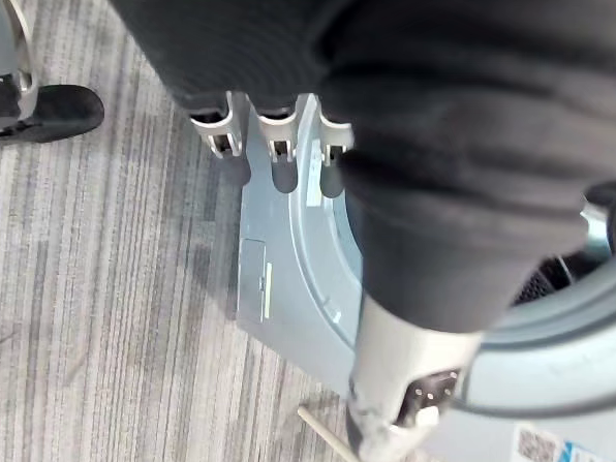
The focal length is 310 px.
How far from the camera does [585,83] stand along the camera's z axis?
0.049 m

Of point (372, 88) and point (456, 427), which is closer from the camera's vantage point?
point (372, 88)

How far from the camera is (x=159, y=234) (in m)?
0.534

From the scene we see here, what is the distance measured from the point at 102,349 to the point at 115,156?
301mm

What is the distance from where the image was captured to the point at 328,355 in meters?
0.366

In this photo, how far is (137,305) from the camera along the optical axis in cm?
52.3

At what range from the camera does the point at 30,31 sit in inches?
17.02

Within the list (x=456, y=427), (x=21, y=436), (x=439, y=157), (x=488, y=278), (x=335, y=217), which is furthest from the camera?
(x=21, y=436)

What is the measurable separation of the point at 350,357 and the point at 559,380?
191mm

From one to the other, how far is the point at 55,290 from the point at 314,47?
0.563 m

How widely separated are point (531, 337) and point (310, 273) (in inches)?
9.78

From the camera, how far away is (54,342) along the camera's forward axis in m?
0.468

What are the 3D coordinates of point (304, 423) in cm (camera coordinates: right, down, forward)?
(-0.9, 46.3, 73.5)

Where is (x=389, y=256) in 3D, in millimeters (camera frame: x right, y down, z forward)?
(19, 6, 72)

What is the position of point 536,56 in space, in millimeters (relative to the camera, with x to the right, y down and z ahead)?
(36, -27, 48)

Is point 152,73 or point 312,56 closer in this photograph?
point 312,56

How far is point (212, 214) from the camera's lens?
579 millimetres

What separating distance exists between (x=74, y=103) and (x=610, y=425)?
620 millimetres

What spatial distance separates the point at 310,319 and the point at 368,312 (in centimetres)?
31.4

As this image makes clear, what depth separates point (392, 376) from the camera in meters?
0.096

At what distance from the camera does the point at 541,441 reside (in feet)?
0.622

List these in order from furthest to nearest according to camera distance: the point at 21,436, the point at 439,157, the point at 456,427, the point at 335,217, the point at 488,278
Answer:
the point at 21,436
the point at 335,217
the point at 456,427
the point at 488,278
the point at 439,157
